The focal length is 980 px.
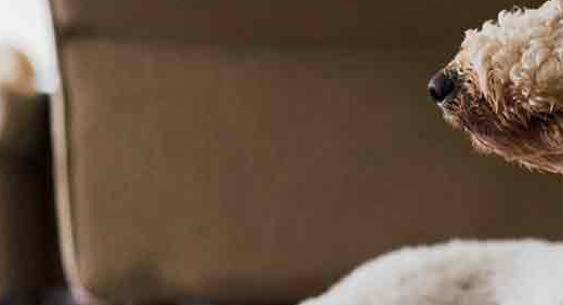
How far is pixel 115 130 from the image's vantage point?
221 cm

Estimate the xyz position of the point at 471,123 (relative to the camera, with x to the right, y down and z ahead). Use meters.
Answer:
(0.22, -0.03, 1.14)

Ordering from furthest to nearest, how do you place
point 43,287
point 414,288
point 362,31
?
1. point 43,287
2. point 362,31
3. point 414,288

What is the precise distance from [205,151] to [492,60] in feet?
3.78

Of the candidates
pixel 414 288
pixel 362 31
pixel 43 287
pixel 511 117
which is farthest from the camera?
pixel 43 287

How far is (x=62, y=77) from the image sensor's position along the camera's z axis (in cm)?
222

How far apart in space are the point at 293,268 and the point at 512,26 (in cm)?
113

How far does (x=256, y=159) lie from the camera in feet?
7.26

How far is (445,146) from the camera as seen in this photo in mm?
2204

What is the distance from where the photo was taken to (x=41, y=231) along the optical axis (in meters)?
3.46

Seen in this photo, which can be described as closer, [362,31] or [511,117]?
[511,117]

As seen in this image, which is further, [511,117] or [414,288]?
[414,288]

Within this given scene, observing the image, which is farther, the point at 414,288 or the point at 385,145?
the point at 385,145

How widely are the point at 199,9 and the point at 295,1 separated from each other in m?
0.20

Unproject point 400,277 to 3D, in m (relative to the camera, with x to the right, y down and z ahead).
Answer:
(0.19, 0.20, 1.58)

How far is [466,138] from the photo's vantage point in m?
2.22

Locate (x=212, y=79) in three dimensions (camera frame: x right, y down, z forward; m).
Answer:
(-0.15, -0.16, 2.21)

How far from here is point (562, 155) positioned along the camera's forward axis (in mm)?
1139

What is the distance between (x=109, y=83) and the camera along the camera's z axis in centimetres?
220

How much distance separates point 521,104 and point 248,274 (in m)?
1.19

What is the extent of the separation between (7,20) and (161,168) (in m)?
4.52

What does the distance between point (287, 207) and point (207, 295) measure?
27cm

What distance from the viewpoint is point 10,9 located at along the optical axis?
6.42 meters
